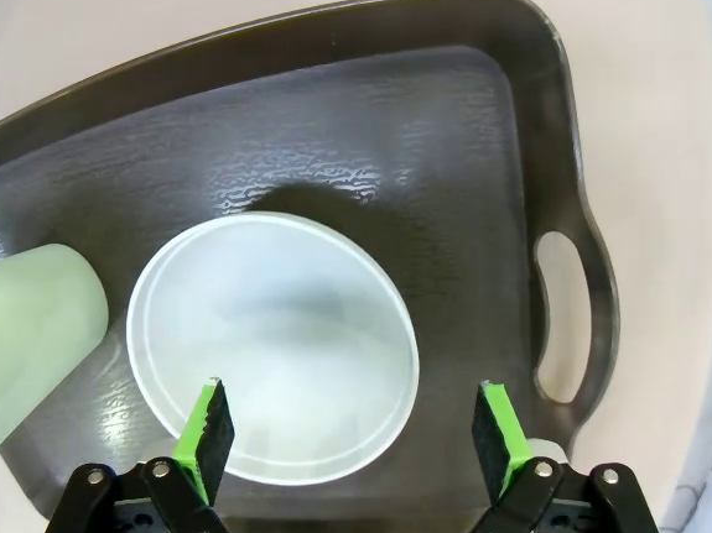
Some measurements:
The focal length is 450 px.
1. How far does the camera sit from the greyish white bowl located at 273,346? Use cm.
21.2
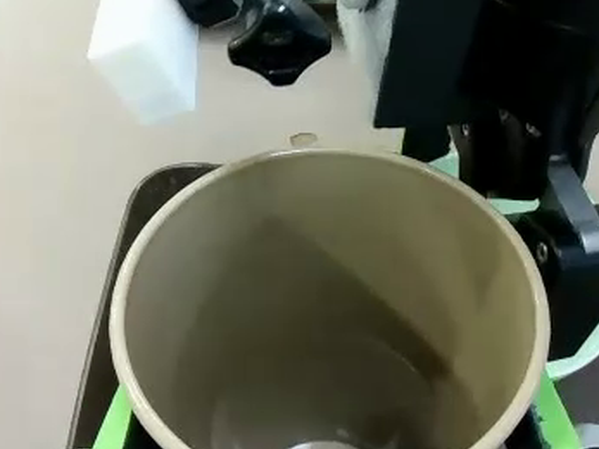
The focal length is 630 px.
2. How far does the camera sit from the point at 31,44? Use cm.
38.1
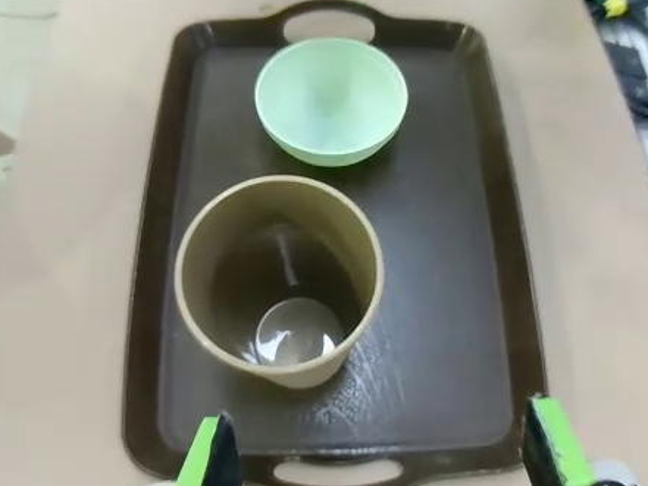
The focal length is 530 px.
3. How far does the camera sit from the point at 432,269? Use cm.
39.1
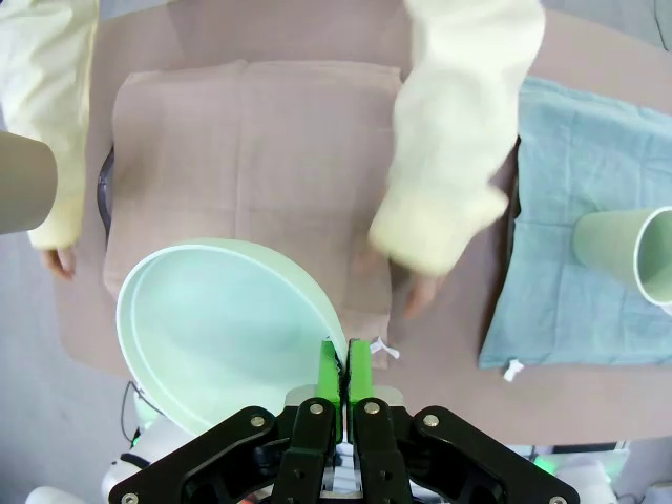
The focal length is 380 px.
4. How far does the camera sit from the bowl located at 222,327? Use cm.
17.4
